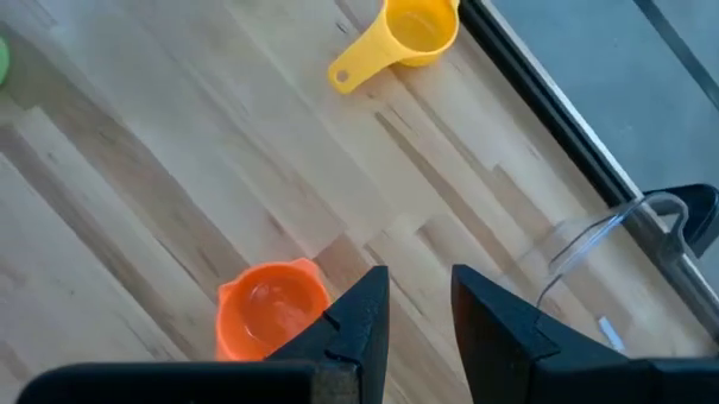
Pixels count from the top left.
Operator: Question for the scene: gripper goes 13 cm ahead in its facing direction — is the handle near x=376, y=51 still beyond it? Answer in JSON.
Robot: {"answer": true}
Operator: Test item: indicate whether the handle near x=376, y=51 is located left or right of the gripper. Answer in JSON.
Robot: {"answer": "left"}
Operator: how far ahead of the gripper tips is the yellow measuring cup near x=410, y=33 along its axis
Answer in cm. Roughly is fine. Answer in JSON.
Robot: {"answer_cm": 33}
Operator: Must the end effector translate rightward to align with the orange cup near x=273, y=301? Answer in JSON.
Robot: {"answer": false}
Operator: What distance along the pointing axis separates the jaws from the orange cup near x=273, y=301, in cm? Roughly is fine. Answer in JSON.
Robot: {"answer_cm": 20}
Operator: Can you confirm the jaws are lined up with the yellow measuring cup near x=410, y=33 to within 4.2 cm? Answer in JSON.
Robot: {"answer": false}
